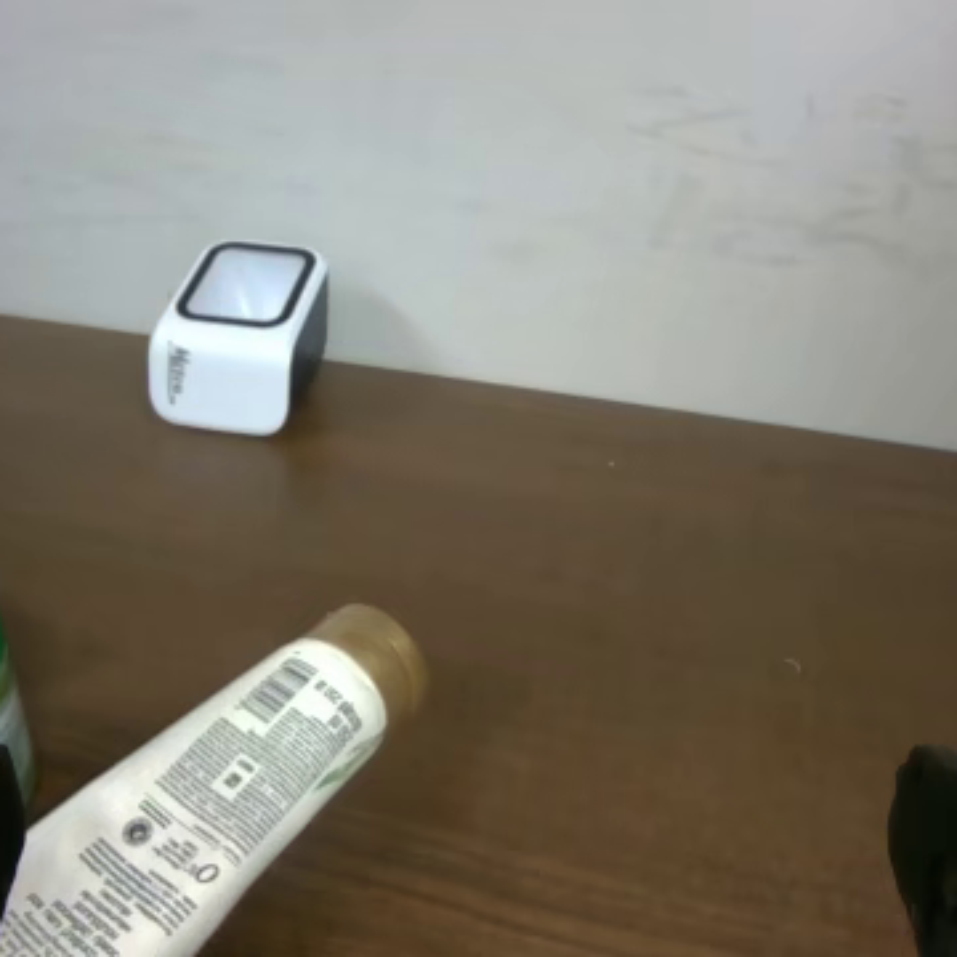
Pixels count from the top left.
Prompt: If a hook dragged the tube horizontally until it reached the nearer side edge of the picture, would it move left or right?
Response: left

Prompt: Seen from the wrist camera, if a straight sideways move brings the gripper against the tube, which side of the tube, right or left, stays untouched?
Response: left

